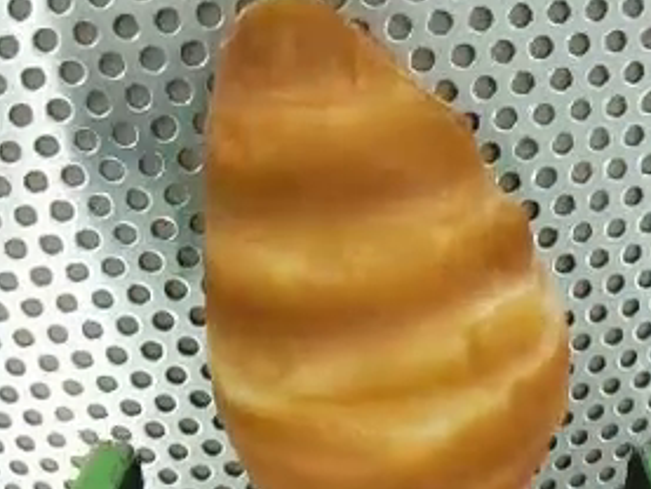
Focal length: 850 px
which nearer point (74, 41) vs point (609, 316) ... point (74, 41)
depth at point (492, 412) ... 14.4 cm
point (377, 132) distance from lens ... 13.7 cm
nearer the camera, point (245, 50) or point (508, 102) ... point (245, 50)
point (137, 273) range from camera ... 17.7 cm
3D dist point (492, 412) to point (377, 132) ... 5.2 cm
spatial distance point (508, 102) to point (609, 316) ... 5.8 cm
